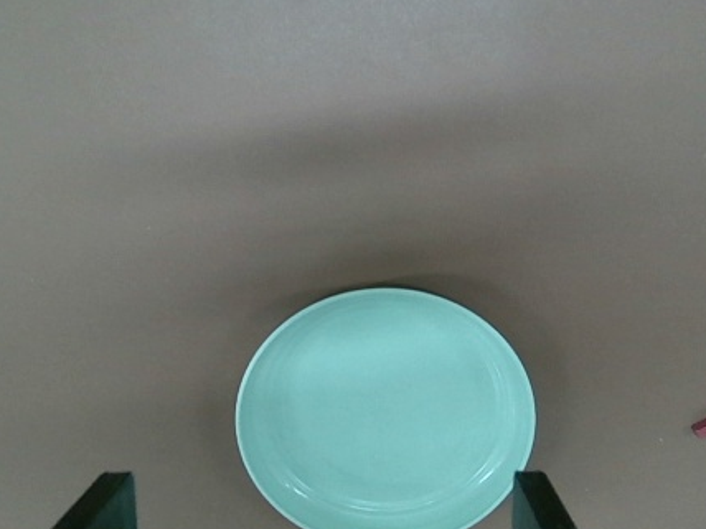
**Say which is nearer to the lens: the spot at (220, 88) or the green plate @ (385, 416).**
The spot at (220, 88) is nearer the lens.

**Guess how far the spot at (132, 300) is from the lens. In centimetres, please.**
42.8 cm.

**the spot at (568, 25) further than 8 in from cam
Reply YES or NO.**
YES

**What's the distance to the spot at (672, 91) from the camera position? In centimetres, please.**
I'd estimate 37.8 cm.

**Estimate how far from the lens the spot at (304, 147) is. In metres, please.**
Maybe 0.394 m.

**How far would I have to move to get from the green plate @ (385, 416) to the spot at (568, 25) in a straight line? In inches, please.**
Straight line: 10.9 in.

